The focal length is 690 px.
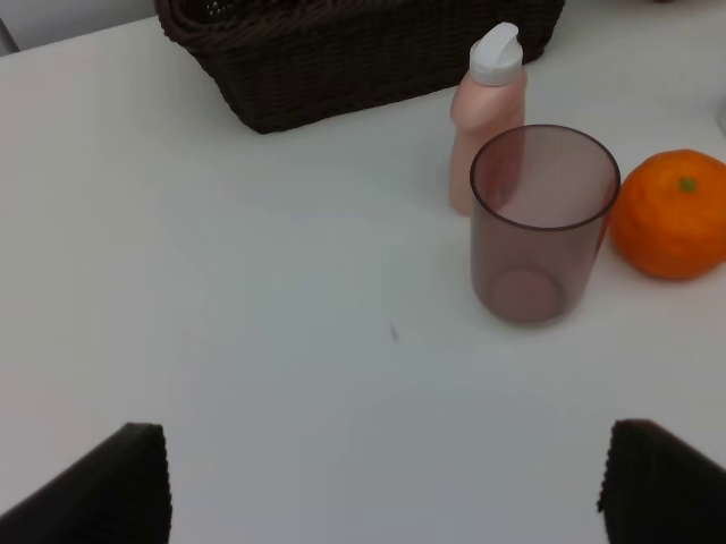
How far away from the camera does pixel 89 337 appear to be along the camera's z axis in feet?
1.358

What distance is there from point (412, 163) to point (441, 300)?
0.376 ft

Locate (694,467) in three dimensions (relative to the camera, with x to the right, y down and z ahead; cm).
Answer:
(4.4, 2.6, 9.2)

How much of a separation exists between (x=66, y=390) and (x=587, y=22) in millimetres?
467

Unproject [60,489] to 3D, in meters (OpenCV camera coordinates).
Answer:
(-0.038, 0.028, 0.087)

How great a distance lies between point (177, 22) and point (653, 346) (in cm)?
34.2

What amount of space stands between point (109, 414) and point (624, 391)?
0.923 ft

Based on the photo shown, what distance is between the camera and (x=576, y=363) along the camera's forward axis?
38.6cm

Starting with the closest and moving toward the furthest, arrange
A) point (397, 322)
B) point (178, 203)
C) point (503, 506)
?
point (503, 506), point (397, 322), point (178, 203)

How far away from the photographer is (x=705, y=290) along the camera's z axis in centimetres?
40.8

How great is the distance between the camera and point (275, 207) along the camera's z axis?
464mm

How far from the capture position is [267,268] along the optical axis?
43.6 centimetres

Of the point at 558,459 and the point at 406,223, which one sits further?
the point at 406,223

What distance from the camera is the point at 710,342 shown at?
388mm

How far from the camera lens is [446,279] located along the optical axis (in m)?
0.424

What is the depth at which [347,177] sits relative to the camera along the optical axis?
0.477 meters

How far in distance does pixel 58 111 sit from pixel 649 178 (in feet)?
1.391

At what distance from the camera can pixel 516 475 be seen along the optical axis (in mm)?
351

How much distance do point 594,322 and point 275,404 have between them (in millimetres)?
188

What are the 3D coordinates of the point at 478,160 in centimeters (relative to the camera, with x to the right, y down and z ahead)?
(5.9, -5.4, 34.8)

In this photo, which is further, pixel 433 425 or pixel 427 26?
pixel 427 26

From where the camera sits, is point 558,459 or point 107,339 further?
point 107,339

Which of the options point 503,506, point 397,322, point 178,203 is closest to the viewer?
point 503,506
